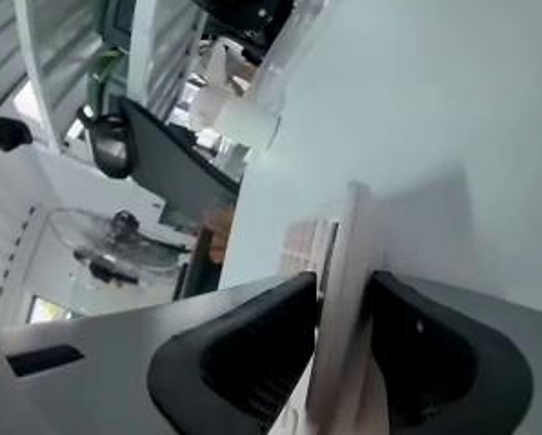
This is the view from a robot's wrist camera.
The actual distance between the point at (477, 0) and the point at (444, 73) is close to 2 in.
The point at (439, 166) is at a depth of 4 in.
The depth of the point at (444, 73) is 4 in.
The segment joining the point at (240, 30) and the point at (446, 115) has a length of 20 in.
